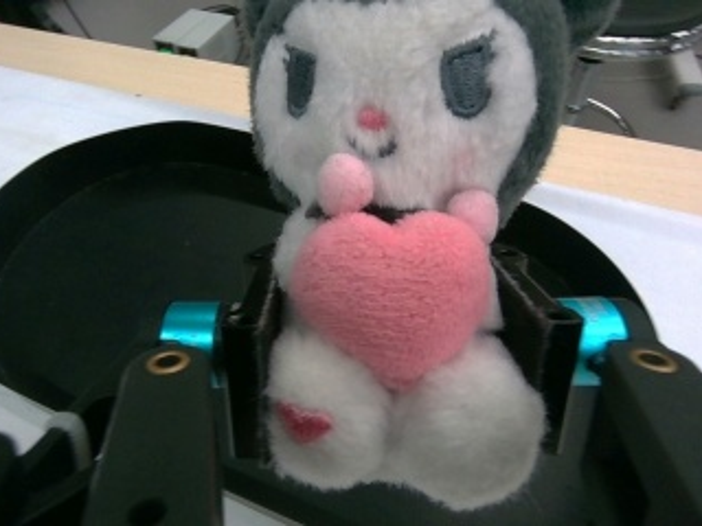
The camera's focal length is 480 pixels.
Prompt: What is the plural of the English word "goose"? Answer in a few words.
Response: Geese

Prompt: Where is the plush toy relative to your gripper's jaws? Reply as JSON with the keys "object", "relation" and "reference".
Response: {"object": "plush toy", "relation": "between", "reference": "gripper jaws"}

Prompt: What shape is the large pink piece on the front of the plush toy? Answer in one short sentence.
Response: It is shaped like a heart.

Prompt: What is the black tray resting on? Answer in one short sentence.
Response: It is resting on a table with a white covering.

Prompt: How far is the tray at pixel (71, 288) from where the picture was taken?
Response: 9 inches from the camera.

